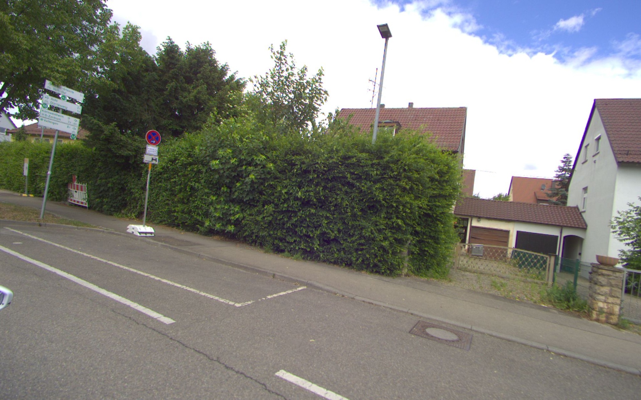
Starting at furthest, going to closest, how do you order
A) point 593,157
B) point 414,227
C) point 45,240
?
point 593,157 → point 414,227 → point 45,240

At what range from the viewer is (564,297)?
23.9ft

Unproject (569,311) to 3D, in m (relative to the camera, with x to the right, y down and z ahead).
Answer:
(5.18, 2.07, 6.89)

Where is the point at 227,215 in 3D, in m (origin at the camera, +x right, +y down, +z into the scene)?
(-2.88, 0.19, 10.07)

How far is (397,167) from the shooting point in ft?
26.0

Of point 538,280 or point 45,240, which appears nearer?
point 45,240

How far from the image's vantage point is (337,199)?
8.46 m

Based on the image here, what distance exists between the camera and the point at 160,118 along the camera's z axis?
14.0 meters

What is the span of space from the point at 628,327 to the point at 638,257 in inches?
415

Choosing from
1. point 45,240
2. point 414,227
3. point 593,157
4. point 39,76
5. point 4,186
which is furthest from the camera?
point 593,157

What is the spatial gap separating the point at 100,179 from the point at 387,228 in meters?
12.2

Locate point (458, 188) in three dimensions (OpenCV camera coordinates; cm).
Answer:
(413, -60, 996)

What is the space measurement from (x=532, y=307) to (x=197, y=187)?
32.1 feet

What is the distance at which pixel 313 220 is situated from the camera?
8.70m

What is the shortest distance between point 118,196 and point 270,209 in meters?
8.04

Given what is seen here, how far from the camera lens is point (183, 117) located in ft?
48.0

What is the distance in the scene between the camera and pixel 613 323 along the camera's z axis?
627cm

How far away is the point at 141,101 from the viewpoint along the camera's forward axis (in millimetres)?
12881

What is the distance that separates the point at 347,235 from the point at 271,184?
2.50 metres

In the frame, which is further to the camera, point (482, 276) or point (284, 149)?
point (482, 276)

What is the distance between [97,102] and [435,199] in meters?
13.1

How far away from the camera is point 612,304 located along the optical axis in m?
6.28

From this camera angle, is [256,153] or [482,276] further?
[482,276]
